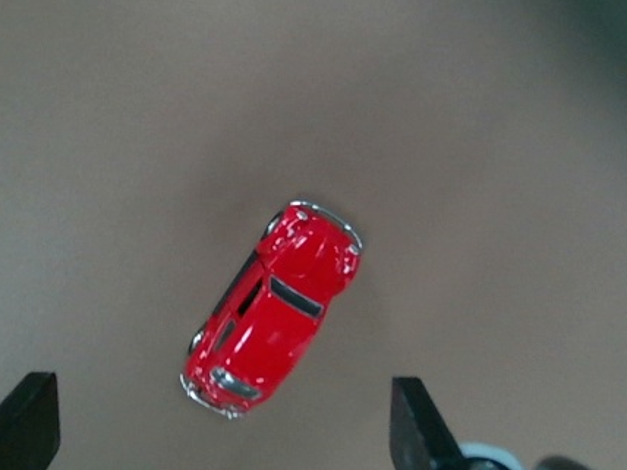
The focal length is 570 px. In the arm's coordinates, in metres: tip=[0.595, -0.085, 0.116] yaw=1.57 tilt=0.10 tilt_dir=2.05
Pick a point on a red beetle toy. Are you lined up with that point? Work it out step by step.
Red beetle toy: pixel (264, 324)
Where the gripper would land: (220, 284)
Offset right in the picture ≈ 0.018 m
Offset up in the picture ≈ -0.011 m
Picture right, in the arm's axes = (cos(yaw), sin(yaw)) = (cos(1.57), sin(1.57)) = (0.001, 1.000)
Picture up, in the arm's axes = (-sin(yaw), cos(yaw)) = (-1.000, 0.001)
Move = offset right × picture right + offset up × picture up = 0.018 × (0.001, 1.000) + (-0.011) × (-1.000, 0.001) = (0.011, 0.018) m
New position = tip + move = (0.595, -0.085) + (0.011, 0.018) = (0.606, -0.067) m
Length of the move = √(0.011² + 0.018²) = 0.021 m
Lined up (within 0.02 m)? 0.021 ≥ 0.02, so no
